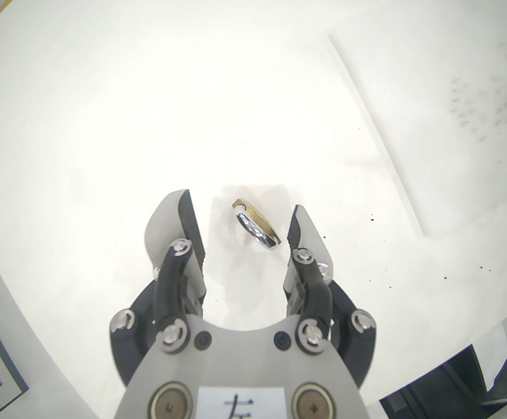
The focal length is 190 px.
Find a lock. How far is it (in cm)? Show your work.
Location: (256, 229)
Edge pixels: (234, 202), (277, 245)
Size in the image = √((277 − 234)² + (245 − 202)²) = 61 px
Physical size ≈ 4.7 cm
Distance from the camera = focal length × physical size / size in the image = 190 × 4.7 / 61 = 14.6 cm
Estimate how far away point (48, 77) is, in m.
0.17
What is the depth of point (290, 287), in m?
0.09
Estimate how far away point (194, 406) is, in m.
0.04
